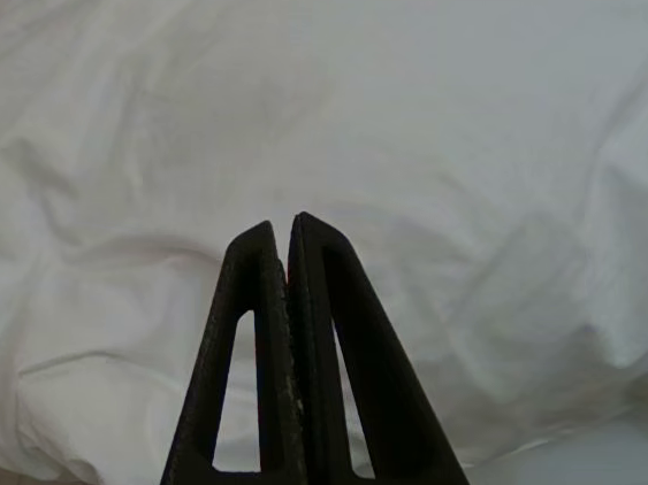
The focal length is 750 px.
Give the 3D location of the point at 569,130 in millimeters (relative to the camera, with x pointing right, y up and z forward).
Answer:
(113, 52, 372)

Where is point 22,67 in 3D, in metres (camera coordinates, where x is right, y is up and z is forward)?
(-0.171, 0.100, 0.411)

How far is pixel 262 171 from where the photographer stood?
1.180ft

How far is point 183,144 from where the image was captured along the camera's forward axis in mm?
381

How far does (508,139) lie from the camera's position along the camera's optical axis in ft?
1.197

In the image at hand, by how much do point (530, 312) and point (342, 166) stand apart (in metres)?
0.110

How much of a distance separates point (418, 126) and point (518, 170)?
50 millimetres

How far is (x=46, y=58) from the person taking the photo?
1.350ft

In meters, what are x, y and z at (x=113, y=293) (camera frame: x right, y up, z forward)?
(-0.104, -0.025, 0.359)

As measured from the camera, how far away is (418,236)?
13.83 inches

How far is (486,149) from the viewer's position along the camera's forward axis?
36.2 cm

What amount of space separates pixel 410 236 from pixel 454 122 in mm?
59

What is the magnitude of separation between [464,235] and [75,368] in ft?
0.619

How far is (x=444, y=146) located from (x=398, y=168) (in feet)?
0.079

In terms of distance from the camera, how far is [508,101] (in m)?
0.372

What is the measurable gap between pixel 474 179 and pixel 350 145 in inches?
2.31

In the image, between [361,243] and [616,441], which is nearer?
[361,243]

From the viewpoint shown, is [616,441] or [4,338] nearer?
[4,338]

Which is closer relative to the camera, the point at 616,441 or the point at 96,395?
the point at 96,395

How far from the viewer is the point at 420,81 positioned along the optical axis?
37.3 centimetres

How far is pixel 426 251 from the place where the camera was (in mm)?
351
